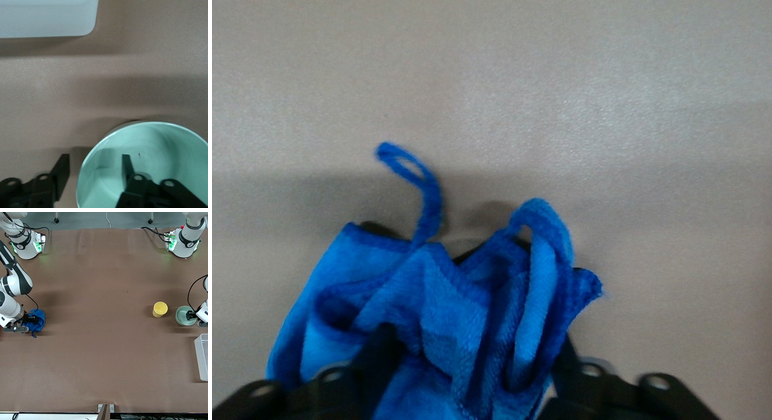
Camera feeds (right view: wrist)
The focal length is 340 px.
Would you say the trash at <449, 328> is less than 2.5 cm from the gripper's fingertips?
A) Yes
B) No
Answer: B)
